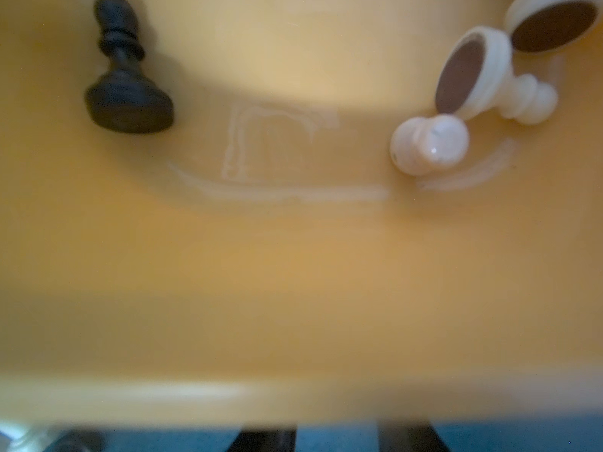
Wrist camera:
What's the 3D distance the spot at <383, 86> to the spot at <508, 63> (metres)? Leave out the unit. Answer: 0.033
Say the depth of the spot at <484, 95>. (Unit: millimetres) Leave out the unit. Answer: 60
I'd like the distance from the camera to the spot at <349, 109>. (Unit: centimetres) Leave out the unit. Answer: 8.1
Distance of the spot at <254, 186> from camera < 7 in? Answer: Yes.
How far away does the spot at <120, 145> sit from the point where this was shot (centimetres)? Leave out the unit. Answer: 7.6
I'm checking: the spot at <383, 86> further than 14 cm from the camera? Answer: No.
